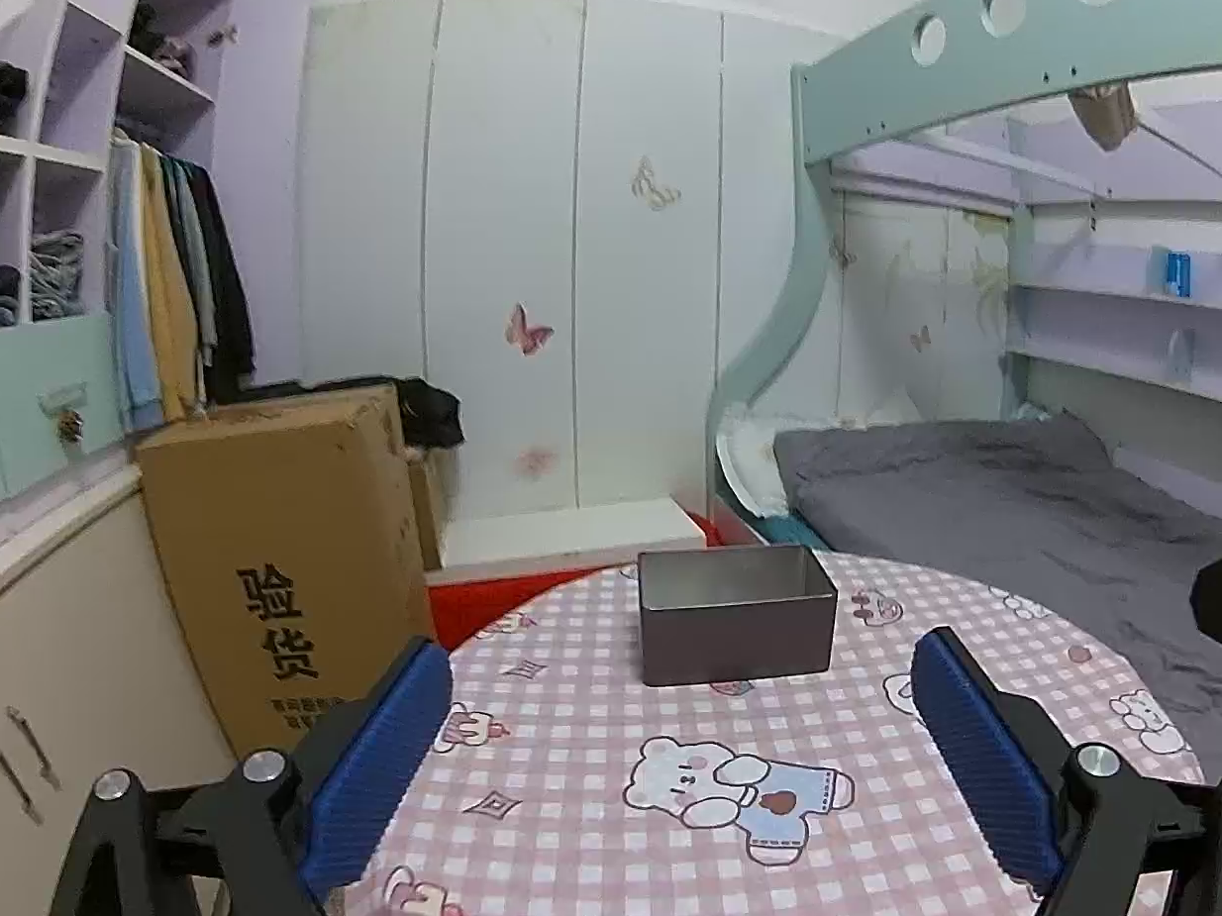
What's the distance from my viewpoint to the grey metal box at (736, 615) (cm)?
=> About 41.6 centimeters.
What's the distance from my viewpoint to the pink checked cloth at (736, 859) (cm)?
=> About 27.3 centimeters.
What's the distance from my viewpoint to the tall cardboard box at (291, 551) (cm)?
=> About 82.0 centimeters.
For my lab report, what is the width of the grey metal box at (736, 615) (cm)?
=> About 14.0 centimeters.
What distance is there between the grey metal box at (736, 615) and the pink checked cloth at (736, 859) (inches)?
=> About 6.9 inches.
